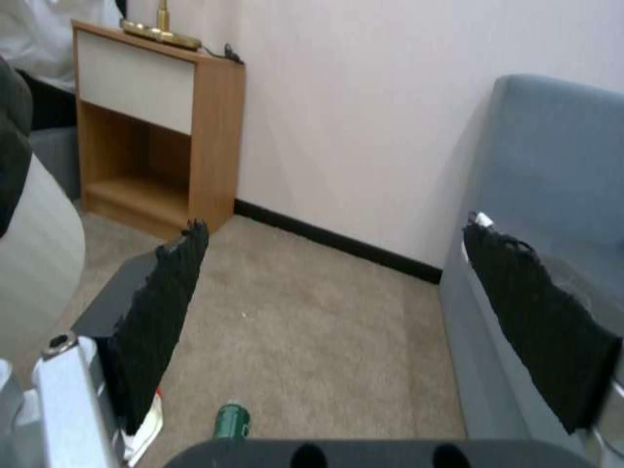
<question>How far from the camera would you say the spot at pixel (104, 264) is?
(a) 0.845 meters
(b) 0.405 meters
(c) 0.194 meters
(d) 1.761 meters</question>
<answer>(a)</answer>
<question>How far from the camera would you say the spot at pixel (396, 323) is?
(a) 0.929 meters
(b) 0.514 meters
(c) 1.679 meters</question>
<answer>(a)</answer>
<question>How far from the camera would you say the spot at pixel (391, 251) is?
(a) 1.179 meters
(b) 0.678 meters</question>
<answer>(a)</answer>
